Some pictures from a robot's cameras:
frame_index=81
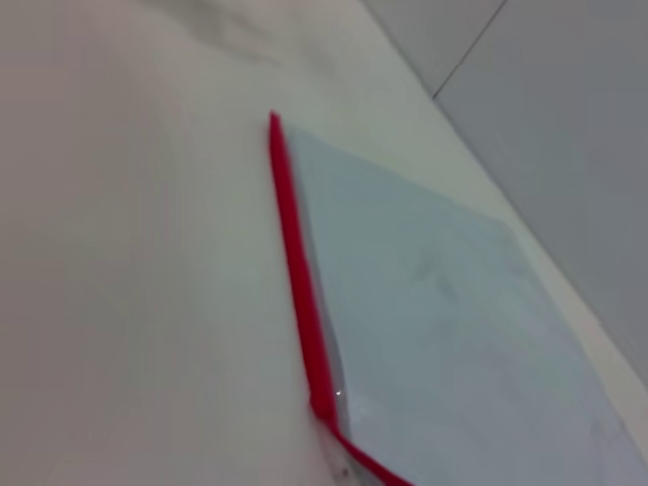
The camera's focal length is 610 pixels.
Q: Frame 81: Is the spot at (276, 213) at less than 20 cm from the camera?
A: No
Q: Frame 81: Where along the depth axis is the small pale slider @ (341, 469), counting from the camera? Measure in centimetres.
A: 23.5
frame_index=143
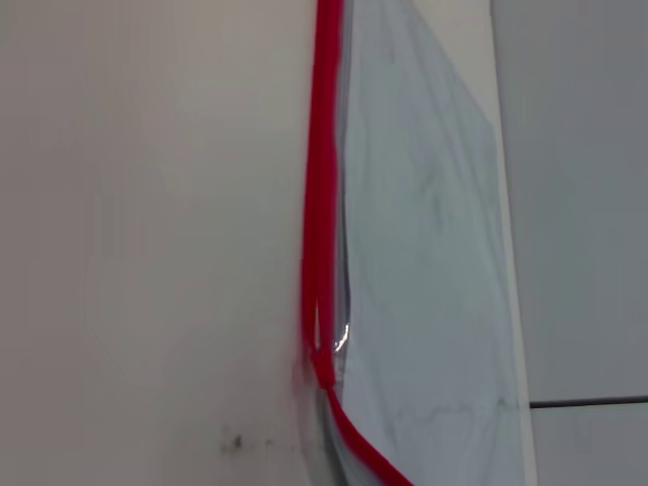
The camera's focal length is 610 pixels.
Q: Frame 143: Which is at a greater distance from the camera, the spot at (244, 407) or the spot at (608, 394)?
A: spot at (608, 394)
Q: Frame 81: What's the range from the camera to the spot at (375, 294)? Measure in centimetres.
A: 31.9
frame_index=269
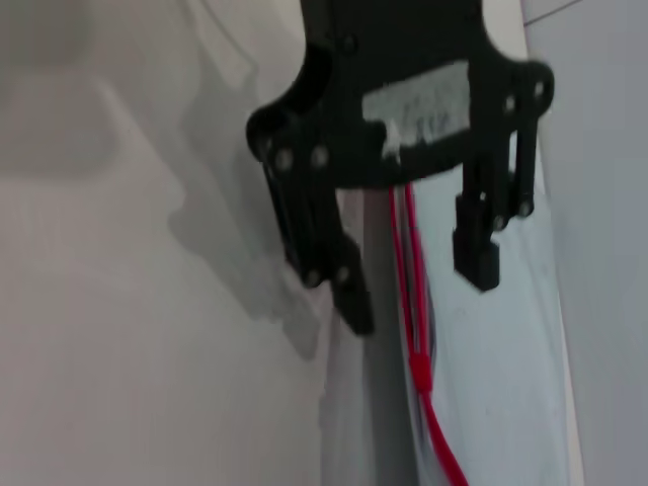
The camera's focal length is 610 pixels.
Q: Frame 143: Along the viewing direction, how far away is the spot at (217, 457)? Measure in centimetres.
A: 15.8
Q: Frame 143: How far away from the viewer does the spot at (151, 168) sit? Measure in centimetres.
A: 15.5
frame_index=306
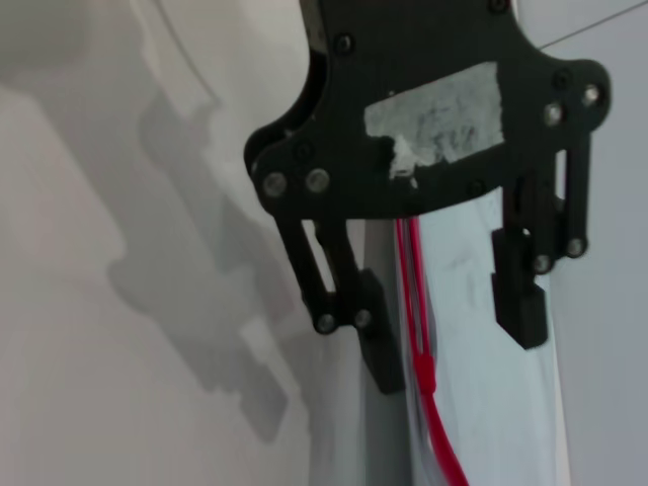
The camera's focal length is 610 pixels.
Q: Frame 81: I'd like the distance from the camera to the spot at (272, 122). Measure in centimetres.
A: 37.9
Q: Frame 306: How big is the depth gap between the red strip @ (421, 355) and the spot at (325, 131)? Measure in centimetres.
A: 11.8
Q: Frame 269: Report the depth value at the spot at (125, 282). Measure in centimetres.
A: 16.2
